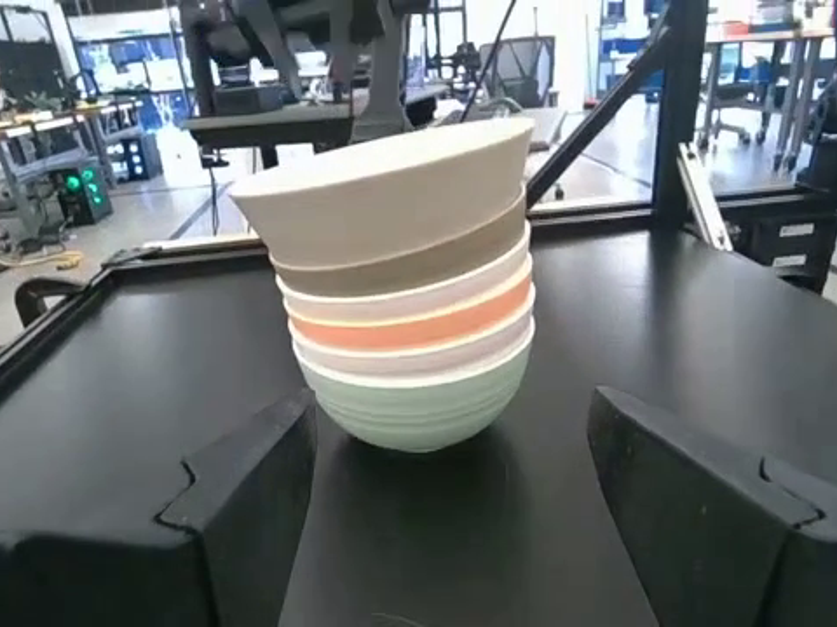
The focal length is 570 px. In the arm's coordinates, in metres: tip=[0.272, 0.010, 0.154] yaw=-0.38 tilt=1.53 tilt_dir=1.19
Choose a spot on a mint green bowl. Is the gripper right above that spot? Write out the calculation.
Mint green bowl: at (410, 399)
Where the gripper would land: below the image
Error right in the image ~ -0.016 m
Error up in the image ~ 0.155 m
Image right, in the arm's axes = (cos(yaw), sin(yaw)) = (cos(-0.38), sin(-0.38)) = (0.929, -0.371)
Image up, in the arm's axes = (-sin(yaw), cos(yaw)) = (0.371, 0.929)
Move = error right * image right + error up * image up = -0.016 * (0.929, -0.371) + 0.155 * (0.371, 0.929) = (0.043, 0.150) m
Goal = tip + move = (0.272, 0.010) + (0.043, 0.150) = (0.315, 0.160) m
Length of the move = sqrt(0.043**2 + 0.150**2) = 0.156 m
Lined up (within 0.02 m)? 0.156 >= 0.02, so no
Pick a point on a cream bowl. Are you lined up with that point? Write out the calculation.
Cream bowl: at (379, 183)
Where the gripper would land: below the image
Error right in the image ~ -0.018 m
Error up in the image ~ 0.148 m
Image right, in the arm's axes = (cos(yaw), sin(yaw)) = (cos(-0.38), sin(-0.38)) = (0.929, -0.371)
Image up, in the arm's axes = (-sin(yaw), cos(yaw)) = (0.371, 0.929)
Move = error right * image right + error up * image up = -0.018 * (0.929, -0.371) + 0.148 * (0.371, 0.929) = (0.038, 0.144) m
Goal = tip + move = (0.272, 0.010) + (0.038, 0.144) = (0.310, 0.154) m
Length of the move = sqrt(0.038**2 + 0.144**2) = 0.149 m
Lined up (within 0.02 m)? 0.149 >= 0.02, so no
